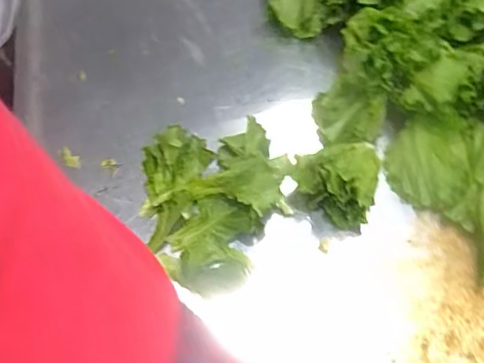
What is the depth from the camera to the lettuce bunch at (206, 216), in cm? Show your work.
Edge pixels: (198, 136), (198, 292)
Actual size across the line of sight ≈ 17.6 cm
Size in pixels = 292 − 136 = 156 px
Focal length ≈ 480 px
Distance = focal length × actual size / size in pixels = 480 × 17.6 / 156 = 54.2 cm
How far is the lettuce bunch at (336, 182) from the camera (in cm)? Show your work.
Edge pixels: (290, 175), (379, 175)
Actual size across the line of sight ≈ 10.0 cm
Size in pixels = 379 − 290 = 89 px
Distance = focal length × actual size / size in pixels = 480 × 10.0 / 89 = 53.9 cm
